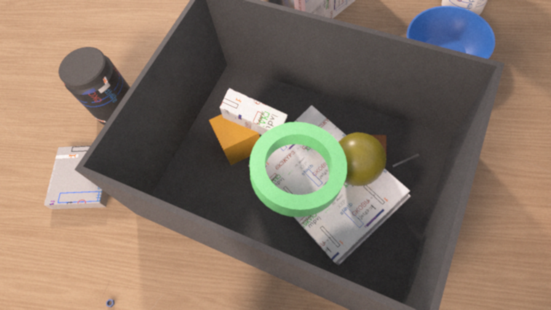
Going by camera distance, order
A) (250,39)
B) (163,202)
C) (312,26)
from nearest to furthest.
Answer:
(163,202)
(312,26)
(250,39)

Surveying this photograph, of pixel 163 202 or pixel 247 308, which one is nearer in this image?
pixel 163 202

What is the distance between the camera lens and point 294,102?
657 mm

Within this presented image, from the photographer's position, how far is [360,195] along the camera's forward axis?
0.517 metres

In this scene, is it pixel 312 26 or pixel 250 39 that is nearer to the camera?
pixel 312 26

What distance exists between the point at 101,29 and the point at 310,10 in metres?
0.409

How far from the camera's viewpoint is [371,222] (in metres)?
0.500

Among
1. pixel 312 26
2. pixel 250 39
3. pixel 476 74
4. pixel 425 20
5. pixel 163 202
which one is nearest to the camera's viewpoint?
pixel 163 202

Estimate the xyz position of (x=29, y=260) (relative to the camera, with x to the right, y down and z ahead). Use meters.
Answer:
(-0.361, 0.154, 0.588)

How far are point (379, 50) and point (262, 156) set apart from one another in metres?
0.208

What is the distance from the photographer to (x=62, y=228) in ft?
1.985

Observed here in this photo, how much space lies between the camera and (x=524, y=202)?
555 millimetres

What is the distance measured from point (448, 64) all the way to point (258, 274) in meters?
0.362

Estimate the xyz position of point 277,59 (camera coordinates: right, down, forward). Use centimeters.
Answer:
(0.3, -14.8, 62.3)

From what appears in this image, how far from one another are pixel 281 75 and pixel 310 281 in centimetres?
34.9

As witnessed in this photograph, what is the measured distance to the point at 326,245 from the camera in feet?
1.668

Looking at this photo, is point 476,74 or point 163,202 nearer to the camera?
point 163,202

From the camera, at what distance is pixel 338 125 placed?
0.631m

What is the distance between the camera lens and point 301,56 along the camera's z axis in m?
0.591

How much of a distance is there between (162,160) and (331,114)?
0.895 ft

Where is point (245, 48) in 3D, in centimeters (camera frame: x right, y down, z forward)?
(-4.8, -16.8, 63.4)

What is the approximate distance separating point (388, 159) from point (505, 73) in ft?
0.812

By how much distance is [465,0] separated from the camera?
656 mm
